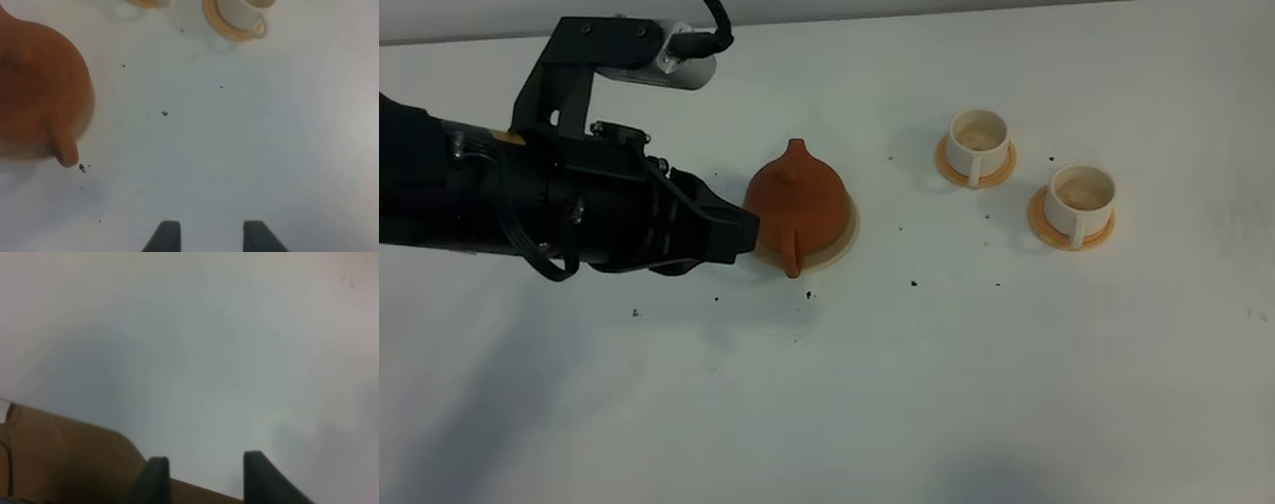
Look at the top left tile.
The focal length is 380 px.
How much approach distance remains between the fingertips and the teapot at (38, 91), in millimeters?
137 mm
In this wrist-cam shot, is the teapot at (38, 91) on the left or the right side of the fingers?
left
